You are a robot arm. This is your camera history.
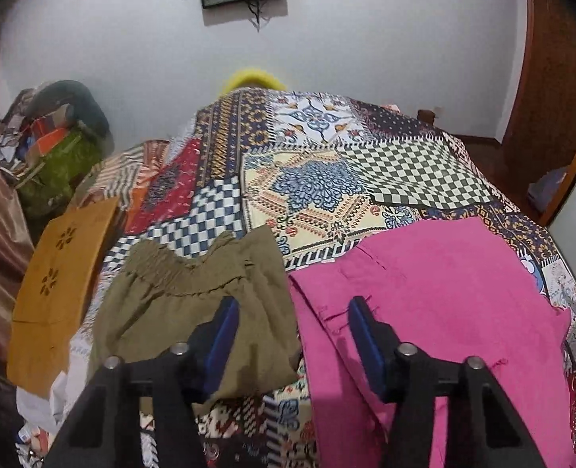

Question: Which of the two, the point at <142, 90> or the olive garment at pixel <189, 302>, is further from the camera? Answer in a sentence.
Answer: Between the point at <142, 90> and the olive garment at pixel <189, 302>, the more distant from the lens is the point at <142, 90>.

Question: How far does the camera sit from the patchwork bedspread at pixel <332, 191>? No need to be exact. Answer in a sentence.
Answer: The distance between the lens and the patchwork bedspread at pixel <332, 191> is 317 mm.

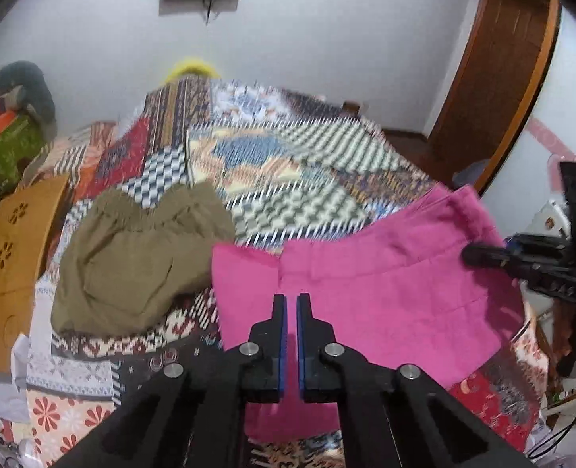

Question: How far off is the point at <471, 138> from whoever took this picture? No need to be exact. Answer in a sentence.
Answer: The point at <471, 138> appears at a camera distance of 1502 mm.

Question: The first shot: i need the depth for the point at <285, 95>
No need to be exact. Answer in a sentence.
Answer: The distance from the camera to the point at <285, 95> comes out to 542 mm.

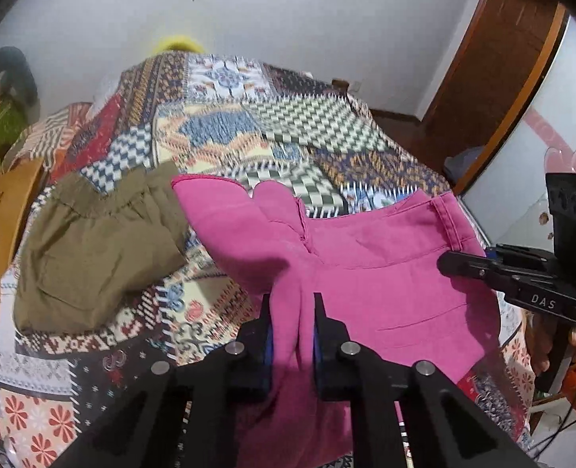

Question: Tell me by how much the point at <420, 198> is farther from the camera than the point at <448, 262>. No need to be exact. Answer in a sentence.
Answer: From the camera, the point at <420, 198> is more distant than the point at <448, 262> by 29 mm.

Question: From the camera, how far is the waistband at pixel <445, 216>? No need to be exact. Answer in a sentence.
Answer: Judging by eye, the waistband at pixel <445, 216> is 178 mm from the camera.

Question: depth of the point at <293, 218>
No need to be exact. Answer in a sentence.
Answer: The camera sees the point at <293, 218> at a depth of 143 mm.

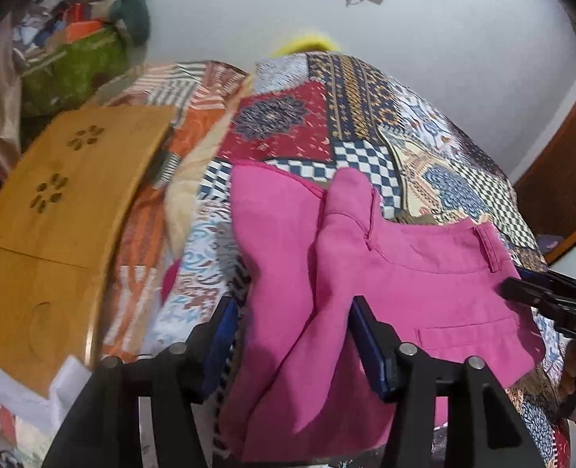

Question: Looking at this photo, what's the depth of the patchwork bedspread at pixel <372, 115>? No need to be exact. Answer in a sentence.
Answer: The patchwork bedspread at pixel <372, 115> appears at a camera distance of 369 mm.

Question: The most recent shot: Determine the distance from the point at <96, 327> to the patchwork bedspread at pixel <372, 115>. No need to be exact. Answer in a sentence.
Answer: The patchwork bedspread at pixel <372, 115> lies at a distance from the point at <96, 327> of about 496 mm.

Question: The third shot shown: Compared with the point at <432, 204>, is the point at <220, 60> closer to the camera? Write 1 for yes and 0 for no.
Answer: 0

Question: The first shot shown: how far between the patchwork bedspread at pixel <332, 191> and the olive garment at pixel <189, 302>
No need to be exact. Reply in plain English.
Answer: Straight-line distance, the patchwork bedspread at pixel <332, 191> to the olive garment at pixel <189, 302>: 222 mm.

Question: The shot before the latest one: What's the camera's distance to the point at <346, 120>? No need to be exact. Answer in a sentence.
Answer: The range from the camera to the point at <346, 120> is 469 mm.

